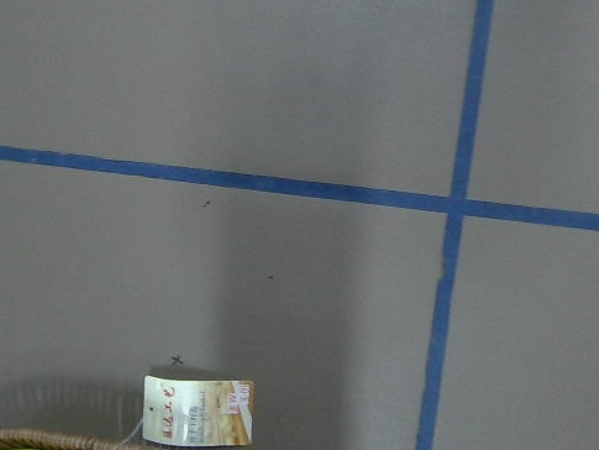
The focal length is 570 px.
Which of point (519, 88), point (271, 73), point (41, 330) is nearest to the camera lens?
point (519, 88)

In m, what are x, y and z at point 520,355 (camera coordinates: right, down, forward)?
(0.133, 0.079, 0.351)

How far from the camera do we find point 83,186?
390mm

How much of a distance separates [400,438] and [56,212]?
0.27 m

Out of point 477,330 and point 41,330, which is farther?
point 41,330

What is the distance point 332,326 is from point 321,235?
0.06 metres

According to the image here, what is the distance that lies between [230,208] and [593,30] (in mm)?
246

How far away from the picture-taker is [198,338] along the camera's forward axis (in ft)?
1.25

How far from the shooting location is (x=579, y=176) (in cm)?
34.1

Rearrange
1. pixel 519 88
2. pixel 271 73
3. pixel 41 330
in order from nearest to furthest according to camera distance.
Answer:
pixel 519 88 → pixel 271 73 → pixel 41 330

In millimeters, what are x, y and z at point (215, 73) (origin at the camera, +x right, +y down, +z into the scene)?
(-56, -100, 373)

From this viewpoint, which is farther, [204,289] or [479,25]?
[204,289]

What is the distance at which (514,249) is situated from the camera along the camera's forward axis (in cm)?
34.9

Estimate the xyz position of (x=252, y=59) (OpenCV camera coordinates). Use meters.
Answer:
(-0.031, -0.108, 0.369)

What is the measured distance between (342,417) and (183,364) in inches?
4.33

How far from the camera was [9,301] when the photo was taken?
1.319 feet

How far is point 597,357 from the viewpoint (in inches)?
13.57

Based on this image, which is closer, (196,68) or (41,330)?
(196,68)

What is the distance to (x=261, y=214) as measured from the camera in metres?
0.37

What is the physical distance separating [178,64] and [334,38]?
0.10 metres

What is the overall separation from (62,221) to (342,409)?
0.747 ft

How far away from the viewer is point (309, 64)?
1.191 ft

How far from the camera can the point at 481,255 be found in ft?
1.16
